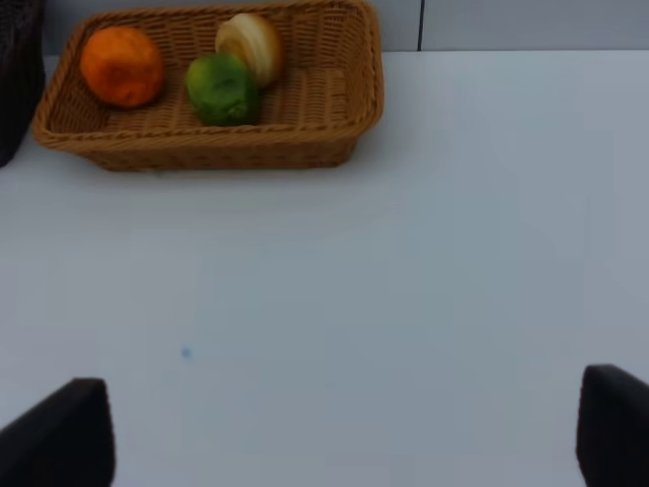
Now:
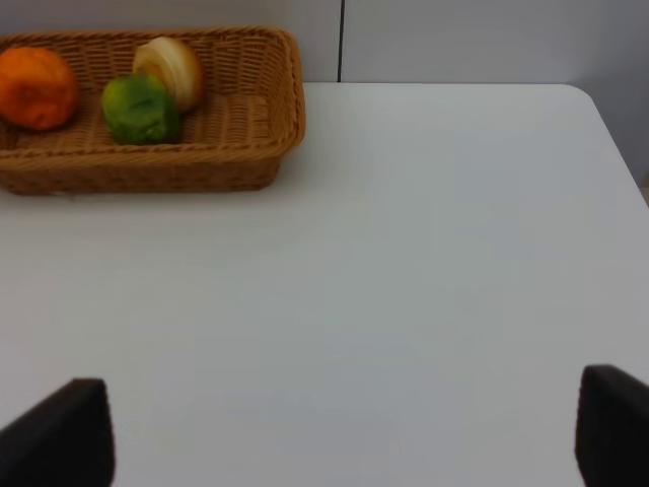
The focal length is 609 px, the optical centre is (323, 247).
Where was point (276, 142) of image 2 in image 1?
[353, 122]
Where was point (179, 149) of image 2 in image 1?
[260, 130]
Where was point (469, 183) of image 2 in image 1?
[553, 160]
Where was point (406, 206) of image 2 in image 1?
[485, 184]
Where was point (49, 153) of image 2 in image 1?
[138, 135]
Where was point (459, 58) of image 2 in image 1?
[549, 24]
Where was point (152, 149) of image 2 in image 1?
[234, 130]
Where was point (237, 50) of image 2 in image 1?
[317, 22]
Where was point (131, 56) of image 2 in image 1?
[213, 31]
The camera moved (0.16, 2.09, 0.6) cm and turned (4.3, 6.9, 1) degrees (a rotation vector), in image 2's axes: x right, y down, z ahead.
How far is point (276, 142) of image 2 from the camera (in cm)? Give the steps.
In image 1: (353, 122)
Lens distortion: small
Without the rotation = (353, 122) rotated by (-4.3, -6.9, -1) degrees = (278, 169)
Disparity in y = 169 − 142 = 27 px
Pixels from centre = 169 − 247 = -78 px
Depth = (focal length × move down − pixels from centre × move ahead) ÷ disparity = (609 × 2.09 − (-78) × 0.6) ÷ 27 = (1272.81 − (-46.8)) ÷ 27 = 1319.61 ÷ 27 = 48.9 cm
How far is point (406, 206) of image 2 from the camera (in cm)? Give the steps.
In image 1: (485, 184)
Lens distortion: small
Without the rotation = (485, 184) rotated by (-4.3, -6.9, -1) degrees = (407, 229)
Disparity in y = 229 − 206 = 23 px
Pixels from centre = 229 − 247 = -18 px
Depth = (focal length × move down − pixels from centre × move ahead) ÷ disparity = (609 × 2.09 − (-18) × 0.6) ÷ 23 = (1272.81 − (-10.8)) ÷ 23 = 1283.61 ÷ 23 = 55.8 cm
